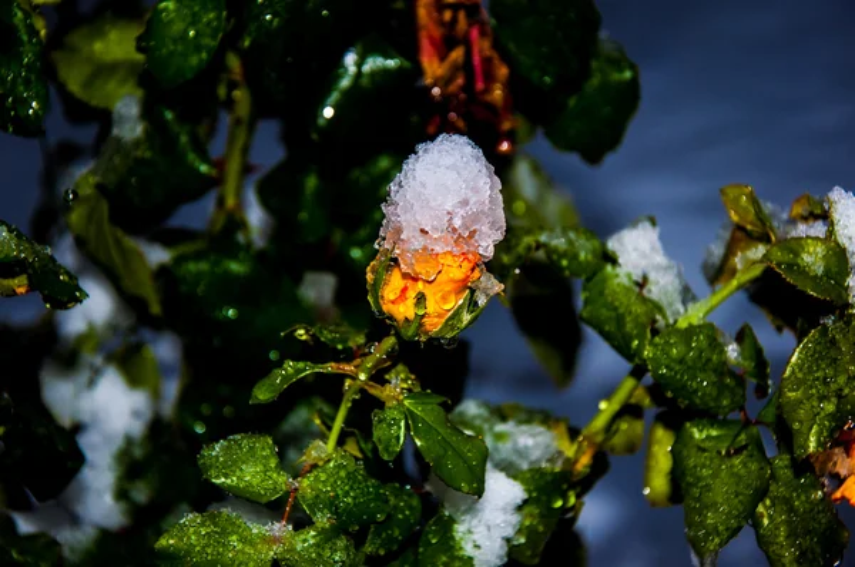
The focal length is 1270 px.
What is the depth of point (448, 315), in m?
0.290
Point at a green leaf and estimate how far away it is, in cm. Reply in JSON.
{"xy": [110, 244], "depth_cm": 40.0}
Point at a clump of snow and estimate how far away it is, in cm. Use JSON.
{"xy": [443, 203], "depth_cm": 29.1}
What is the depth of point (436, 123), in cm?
39.6
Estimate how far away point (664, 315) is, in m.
0.354
